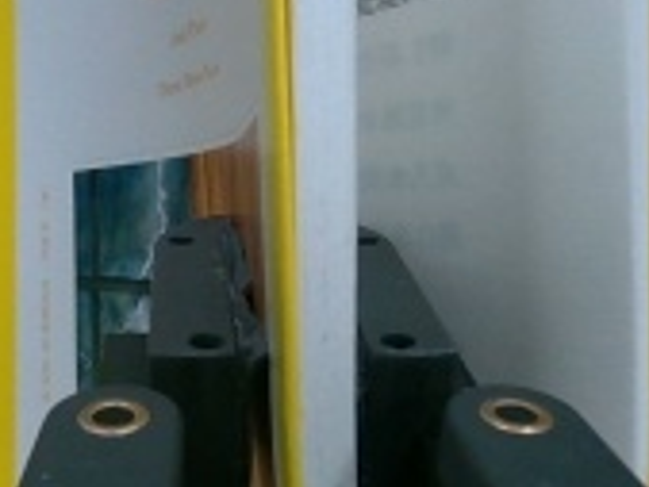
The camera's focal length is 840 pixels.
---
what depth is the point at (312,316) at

It's roughly 8.0 centimetres from the lens.

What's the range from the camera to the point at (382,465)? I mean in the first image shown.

Its depth is about 8.2 centimetres.

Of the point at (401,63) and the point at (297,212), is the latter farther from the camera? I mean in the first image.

nope

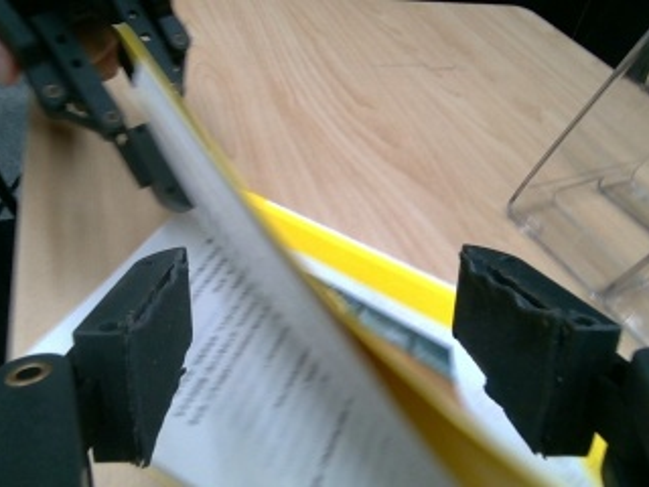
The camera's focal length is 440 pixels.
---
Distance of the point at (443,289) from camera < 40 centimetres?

yep

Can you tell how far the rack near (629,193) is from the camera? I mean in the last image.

Looks like 36.4 centimetres.

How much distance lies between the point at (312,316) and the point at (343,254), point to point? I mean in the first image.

Looks like 0.7 centimetres.

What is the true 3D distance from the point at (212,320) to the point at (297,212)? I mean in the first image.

Around 1.5 centimetres, point to point.

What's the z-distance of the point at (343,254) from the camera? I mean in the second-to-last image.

Roughly 8.2 centimetres from the viewpoint.

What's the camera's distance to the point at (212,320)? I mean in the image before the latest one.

Close to 8.6 centimetres.

